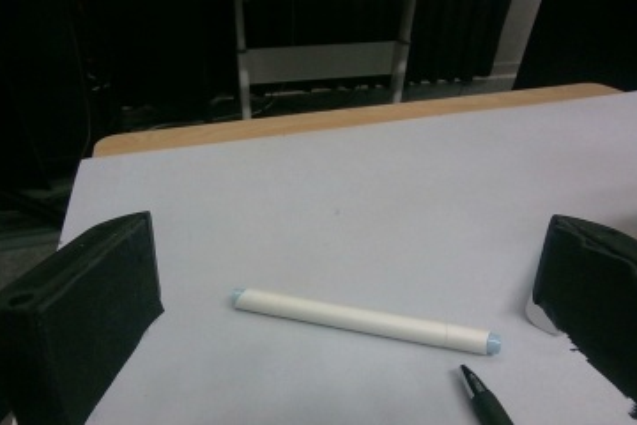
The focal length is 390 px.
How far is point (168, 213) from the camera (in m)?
0.30
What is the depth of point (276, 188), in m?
0.33
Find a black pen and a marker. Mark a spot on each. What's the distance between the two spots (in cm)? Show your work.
Black pen: at (487, 408), depth ≈ 17.3 cm
Marker: at (446, 335), depth ≈ 20.3 cm
Gap across the image ≈ 2.5 cm
Depth gap = 20.3 − 17.3 = 3.0 cm
Total distance = √(gap across the image² + depth gap²) = √(2.5² + 3.0²) = 3.9 cm
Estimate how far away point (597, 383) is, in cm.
19.3
